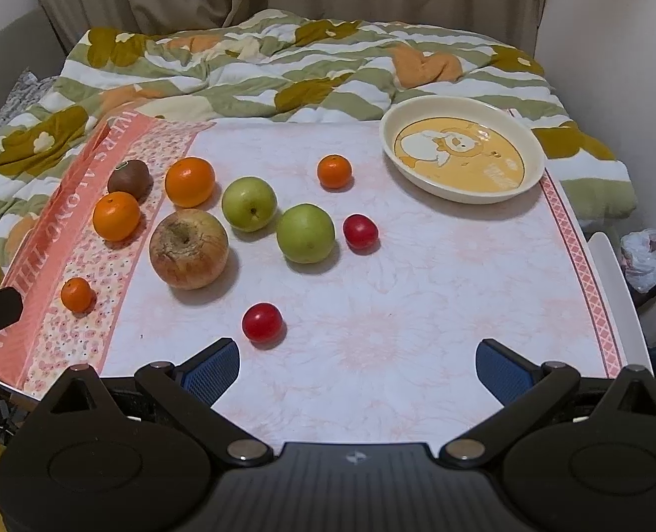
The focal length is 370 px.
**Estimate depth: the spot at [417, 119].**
45.5 cm or so.

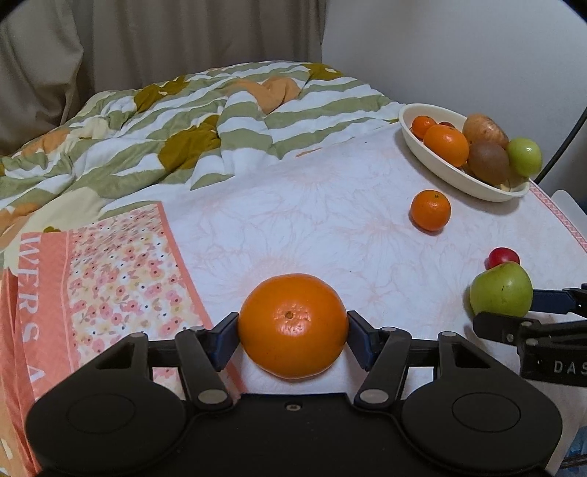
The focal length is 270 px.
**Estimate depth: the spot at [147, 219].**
23.2 cm or so.

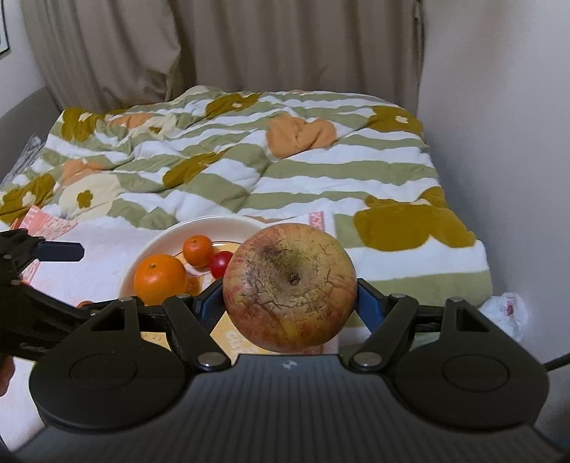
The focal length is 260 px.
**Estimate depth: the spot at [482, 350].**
4.9 cm or so.

